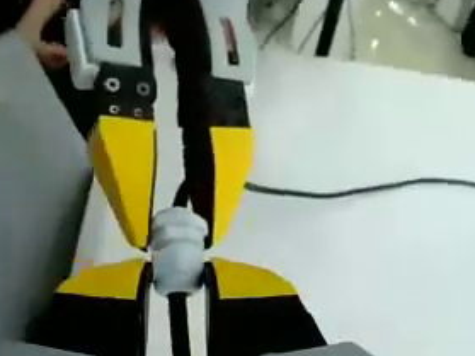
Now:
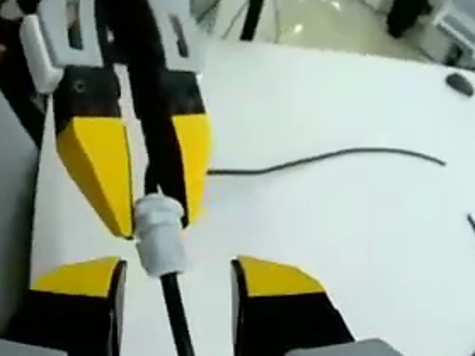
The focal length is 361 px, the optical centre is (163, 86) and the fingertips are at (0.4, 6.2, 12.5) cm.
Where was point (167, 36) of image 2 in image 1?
[217, 42]
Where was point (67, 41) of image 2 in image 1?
[106, 38]
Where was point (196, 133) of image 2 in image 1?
[236, 146]
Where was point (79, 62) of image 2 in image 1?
[115, 59]
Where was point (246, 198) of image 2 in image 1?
[311, 223]
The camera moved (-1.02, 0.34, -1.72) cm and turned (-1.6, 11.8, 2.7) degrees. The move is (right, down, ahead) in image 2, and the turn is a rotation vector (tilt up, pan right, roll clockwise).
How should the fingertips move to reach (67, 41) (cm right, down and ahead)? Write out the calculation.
Match in image 1: (106, 38)
Lens distortion: small
Corrected for the turn = (106, 38) rotated by (1.6, -11.8, -2.7) degrees = (23, 29)
Shift in x = 23 − 67 = -44 px
Pixels from centre = 23 − 163 = -140 px
Depth = (focal length × move right − pixels from centre × move ahead) ÷ shift = (361 × (-1.02) − (-140) × (-1.72)) ÷ (-44) = (-368.22 − 240.8) ÷ (-44) = -609.02 ÷ (-44) = 13.8 cm
Right of the camera ≈ -3.8 cm
Down from the camera ≈ -1.8 cm
From the fingertips = (right, down, depth) − fingertips = (-3.8, -1.8, 13.8) − (0.4, 6.2, 12.5) = (-4.2, -8.0, 1.3) cm
Between the fingers? no
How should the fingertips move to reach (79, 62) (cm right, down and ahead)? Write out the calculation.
Match in image 1: (115, 59)
Lens distortion: small
Corrected for the turn = (115, 59) rotated by (1.6, -11.8, -2.7) degrees = (34, 51)
Shift in x = 34 − 79 = -45 px
Pixels from centre = 34 − 163 = -129 px
Depth = (focal length × move right − pixels from centre × move ahead) ÷ shift = (361 × (-1.02) − (-129) × (-1.72)) ÷ (-45) = (-368.22 − 221.88) ÷ (-45) = -590.1 ÷ (-45) = 13.1 cm
Right of the camera = (x − centre x) × depth ÷ focal length = (79 − 163) × 13.1 ÷ 361 = -3.0 cm
Down from the camera = (y − centre y) × depth ÷ focal length = (62 − 86) × 13.1 ÷ 361 = -0.9 cm
From the fingertips = (right, down, depth) − fingertips = (-3.0, -0.9, 13.1) − (0.4, 6.2, 12.5) = (-3.4, -7.1, 0.6) cm
Between the fingers? no
